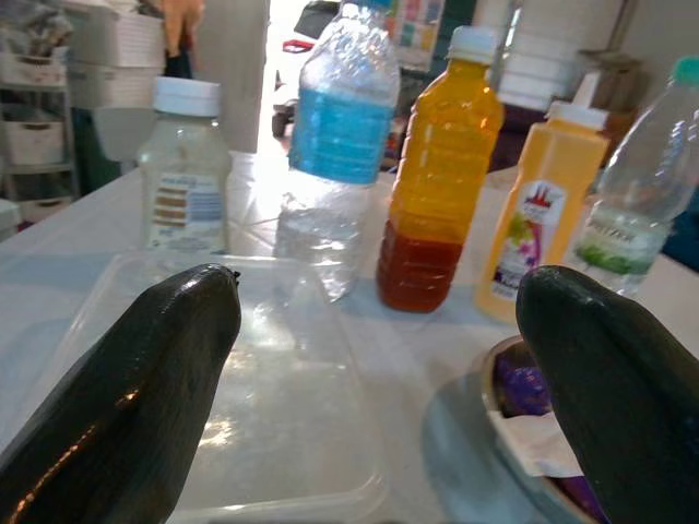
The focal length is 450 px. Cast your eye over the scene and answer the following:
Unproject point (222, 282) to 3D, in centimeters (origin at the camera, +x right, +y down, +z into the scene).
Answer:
(-2.6, 0.4, 8.8)

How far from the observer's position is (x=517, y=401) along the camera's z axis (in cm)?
23.7

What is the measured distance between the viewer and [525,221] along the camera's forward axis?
1.092 ft

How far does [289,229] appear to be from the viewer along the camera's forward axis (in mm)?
323

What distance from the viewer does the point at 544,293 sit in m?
0.089

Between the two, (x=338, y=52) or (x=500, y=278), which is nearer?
(x=338, y=52)

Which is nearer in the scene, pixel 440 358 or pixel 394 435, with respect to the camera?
pixel 394 435

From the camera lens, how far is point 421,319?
0.351 m

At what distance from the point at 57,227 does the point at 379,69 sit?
303mm

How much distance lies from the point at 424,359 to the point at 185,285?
0.243 m

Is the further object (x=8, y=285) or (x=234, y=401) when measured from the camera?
(x=8, y=285)

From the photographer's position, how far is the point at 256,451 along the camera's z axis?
0.202 metres

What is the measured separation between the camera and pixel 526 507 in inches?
8.01

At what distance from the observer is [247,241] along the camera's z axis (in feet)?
1.427

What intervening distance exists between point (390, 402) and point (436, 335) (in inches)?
3.68

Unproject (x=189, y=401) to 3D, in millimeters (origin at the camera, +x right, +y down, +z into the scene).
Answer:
(-26, 22, 71)

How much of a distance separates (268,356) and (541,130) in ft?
0.818

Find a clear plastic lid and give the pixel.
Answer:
(252, 381)
